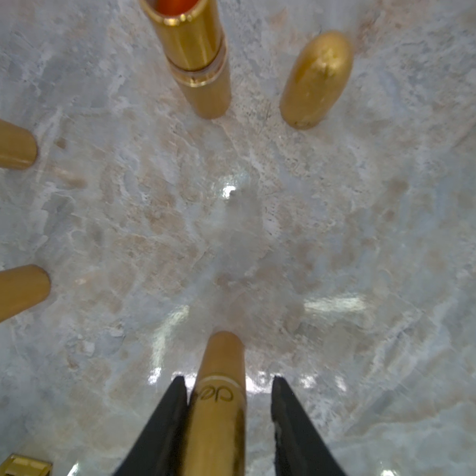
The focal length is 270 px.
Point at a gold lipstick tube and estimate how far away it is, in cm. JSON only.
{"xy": [190, 33], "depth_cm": 6.2}
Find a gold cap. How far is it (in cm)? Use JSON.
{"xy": [322, 68], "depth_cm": 7.8}
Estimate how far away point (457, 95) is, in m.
0.109
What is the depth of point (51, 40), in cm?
11.7
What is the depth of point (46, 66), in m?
0.118
